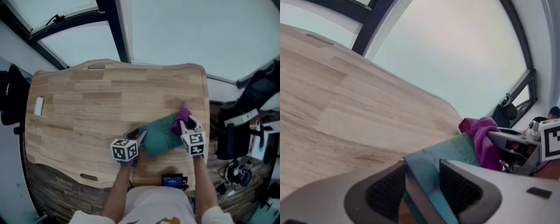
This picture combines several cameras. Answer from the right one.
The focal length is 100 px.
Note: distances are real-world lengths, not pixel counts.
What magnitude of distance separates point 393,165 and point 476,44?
3.289 feet

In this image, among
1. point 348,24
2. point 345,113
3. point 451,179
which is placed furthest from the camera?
point 348,24

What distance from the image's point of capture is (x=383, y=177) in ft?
0.202

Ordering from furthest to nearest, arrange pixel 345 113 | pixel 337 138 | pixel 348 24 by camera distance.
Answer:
1. pixel 348 24
2. pixel 345 113
3. pixel 337 138

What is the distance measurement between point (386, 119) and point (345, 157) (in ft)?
0.315

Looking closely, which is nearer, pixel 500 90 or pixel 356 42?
pixel 356 42

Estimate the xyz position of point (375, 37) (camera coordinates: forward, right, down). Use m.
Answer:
(0.566, -0.295, -0.494)

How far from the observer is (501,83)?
1003mm

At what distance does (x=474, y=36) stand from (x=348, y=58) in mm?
887

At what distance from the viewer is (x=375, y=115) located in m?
0.169

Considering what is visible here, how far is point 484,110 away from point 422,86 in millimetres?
903

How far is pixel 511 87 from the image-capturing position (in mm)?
1072

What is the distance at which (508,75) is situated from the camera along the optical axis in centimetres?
95.1

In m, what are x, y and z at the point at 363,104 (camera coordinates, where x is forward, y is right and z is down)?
(0.167, -0.098, -0.013)

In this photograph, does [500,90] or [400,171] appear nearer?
[400,171]

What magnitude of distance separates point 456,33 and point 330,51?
795 millimetres

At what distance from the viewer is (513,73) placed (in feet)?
3.113

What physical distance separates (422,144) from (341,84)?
18.9 centimetres

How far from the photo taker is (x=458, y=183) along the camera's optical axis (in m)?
0.066

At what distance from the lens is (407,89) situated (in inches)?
14.06

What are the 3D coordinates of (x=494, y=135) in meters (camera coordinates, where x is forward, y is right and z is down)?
(0.197, 0.163, 0.053)

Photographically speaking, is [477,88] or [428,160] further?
[477,88]

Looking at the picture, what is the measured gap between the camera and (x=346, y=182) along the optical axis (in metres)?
0.050
